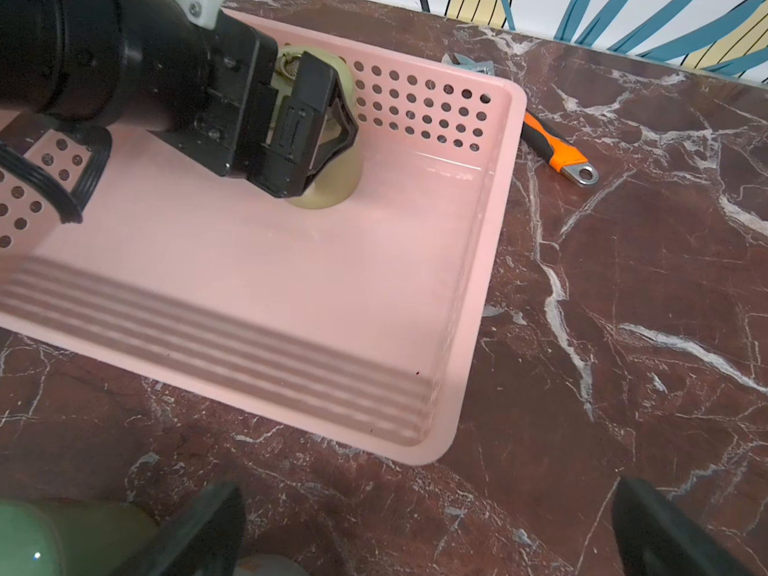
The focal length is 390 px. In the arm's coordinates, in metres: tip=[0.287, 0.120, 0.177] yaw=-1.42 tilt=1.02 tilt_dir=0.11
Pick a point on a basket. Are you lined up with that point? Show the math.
Basket: at (300, 318)
Spot straight below the gripper: (406, 519)
Error right in the picture ≈ -0.081 m
Error up in the picture ≈ 0.118 m
Picture right, in the arm's axes = (cos(yaw), sin(yaw)) = (cos(-1.42), sin(-1.42)) = (0.150, -0.989)
Picture up, in the arm's axes = (-sin(yaw), cos(yaw)) = (0.989, 0.150)
Move = error right · picture right + error up · picture up = -0.081 · (0.150, -0.989) + 0.118 · (0.989, 0.150) = (0.105, 0.098) m
Goal = tip + move = (0.287, 0.120) + (0.105, 0.098) = (0.392, 0.218) m
Distance to move = √(0.105² + 0.098²) = 0.144 m
Lined up (within 0.02 m)? 0.144 ≥ 0.02, so no
